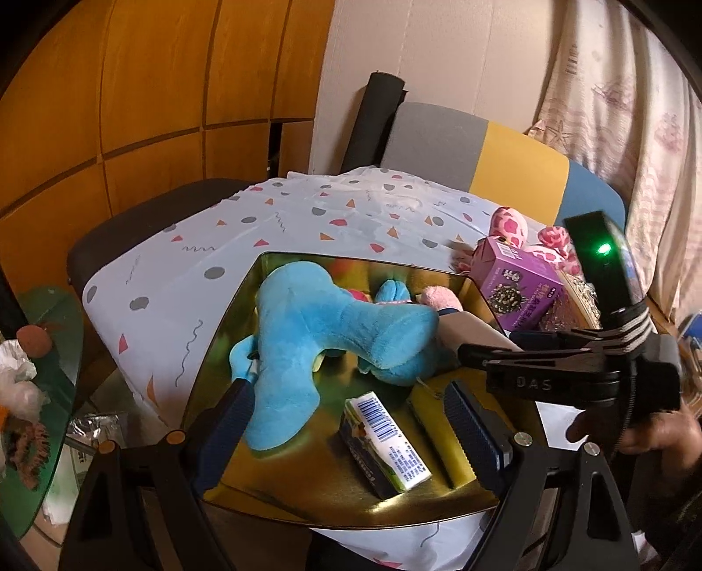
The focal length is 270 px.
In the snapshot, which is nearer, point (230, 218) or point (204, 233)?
point (204, 233)

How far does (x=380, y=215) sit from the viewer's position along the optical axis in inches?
21.61

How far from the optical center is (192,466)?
0.059 metres

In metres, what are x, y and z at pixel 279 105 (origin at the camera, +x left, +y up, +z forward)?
(0.305, 0.886, 0.915)

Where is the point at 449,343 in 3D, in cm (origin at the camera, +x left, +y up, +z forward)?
(-8.8, -3.2, 22.4)

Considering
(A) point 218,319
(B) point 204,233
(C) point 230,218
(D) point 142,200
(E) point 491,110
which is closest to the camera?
(A) point 218,319

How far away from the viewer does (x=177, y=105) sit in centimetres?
51.6

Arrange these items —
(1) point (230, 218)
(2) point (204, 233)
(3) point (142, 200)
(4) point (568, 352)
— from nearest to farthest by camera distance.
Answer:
(4) point (568, 352) < (2) point (204, 233) < (1) point (230, 218) < (3) point (142, 200)

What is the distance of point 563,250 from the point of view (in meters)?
0.371

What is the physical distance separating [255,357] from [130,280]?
0.883 feet

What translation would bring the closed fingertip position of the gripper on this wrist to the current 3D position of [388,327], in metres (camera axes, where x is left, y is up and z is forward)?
(-0.028, 0.020, 0.055)

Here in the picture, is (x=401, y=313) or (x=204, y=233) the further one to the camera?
(x=204, y=233)

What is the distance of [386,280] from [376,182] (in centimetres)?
49.9

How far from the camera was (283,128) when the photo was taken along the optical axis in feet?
3.303

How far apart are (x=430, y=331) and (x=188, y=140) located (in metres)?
0.909

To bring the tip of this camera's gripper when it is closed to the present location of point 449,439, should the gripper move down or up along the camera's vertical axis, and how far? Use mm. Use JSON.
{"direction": "down", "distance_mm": 69}

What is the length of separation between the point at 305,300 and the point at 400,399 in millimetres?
126

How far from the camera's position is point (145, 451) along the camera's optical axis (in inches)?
2.28

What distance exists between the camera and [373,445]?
15.3 centimetres

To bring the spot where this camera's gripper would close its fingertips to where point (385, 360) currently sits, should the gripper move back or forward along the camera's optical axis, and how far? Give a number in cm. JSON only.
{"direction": "forward", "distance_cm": 5.8}

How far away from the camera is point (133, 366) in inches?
8.79

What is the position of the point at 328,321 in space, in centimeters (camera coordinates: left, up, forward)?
(1.5, -1.1, 20.5)

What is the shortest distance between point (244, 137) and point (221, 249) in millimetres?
762

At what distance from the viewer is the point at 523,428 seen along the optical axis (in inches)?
7.27

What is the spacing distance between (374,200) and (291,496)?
0.598m

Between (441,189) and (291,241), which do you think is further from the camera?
(441,189)

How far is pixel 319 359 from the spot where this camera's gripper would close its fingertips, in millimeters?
111
